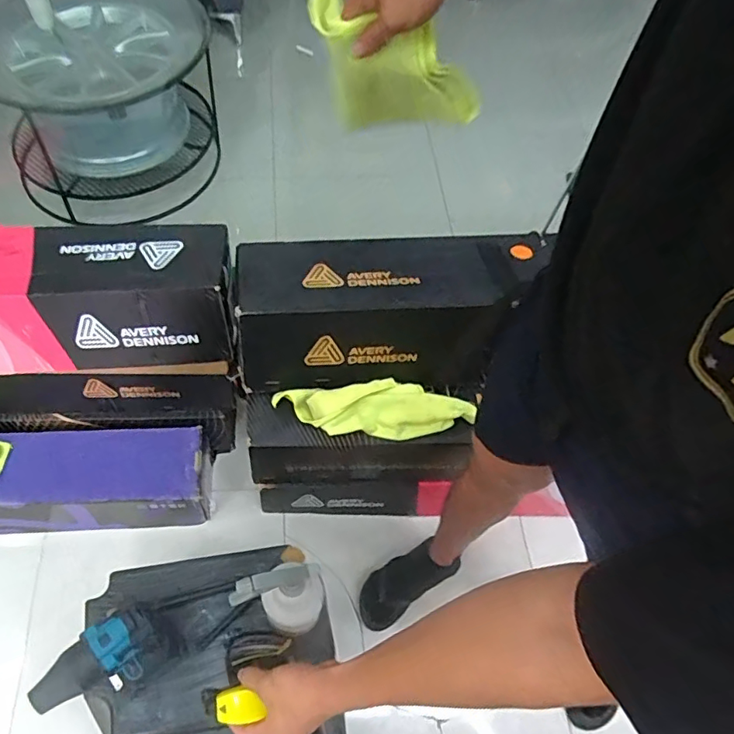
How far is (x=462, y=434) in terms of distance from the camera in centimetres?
108.5

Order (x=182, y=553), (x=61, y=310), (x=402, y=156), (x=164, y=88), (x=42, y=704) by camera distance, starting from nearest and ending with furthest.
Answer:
(x=42, y=704) → (x=61, y=310) → (x=182, y=553) → (x=164, y=88) → (x=402, y=156)

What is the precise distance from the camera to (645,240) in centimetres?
38.9

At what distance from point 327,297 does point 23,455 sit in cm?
80.7

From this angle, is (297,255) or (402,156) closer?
(297,255)

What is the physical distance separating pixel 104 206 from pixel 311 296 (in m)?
1.160

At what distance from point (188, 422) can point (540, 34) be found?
1653 mm

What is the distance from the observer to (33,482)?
3.516ft

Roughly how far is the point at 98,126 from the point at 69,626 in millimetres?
1370

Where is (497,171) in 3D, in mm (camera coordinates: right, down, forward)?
(442, -678, 2075)

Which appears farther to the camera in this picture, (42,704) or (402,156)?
(402,156)

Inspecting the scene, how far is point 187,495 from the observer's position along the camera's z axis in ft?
3.695

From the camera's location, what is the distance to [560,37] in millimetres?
1948

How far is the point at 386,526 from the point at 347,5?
105.9cm

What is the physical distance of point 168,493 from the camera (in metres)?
1.125

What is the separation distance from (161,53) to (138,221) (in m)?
0.508

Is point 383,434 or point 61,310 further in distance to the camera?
point 383,434

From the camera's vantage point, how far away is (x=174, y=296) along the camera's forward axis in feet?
2.881

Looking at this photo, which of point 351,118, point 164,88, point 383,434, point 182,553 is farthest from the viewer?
point 164,88

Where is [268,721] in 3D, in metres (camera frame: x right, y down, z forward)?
(-0.099, 0.360, 0.488)

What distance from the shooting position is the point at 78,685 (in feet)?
1.718

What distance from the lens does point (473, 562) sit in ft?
4.255

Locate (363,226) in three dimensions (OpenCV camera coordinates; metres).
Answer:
(-0.030, -0.479, 1.947)
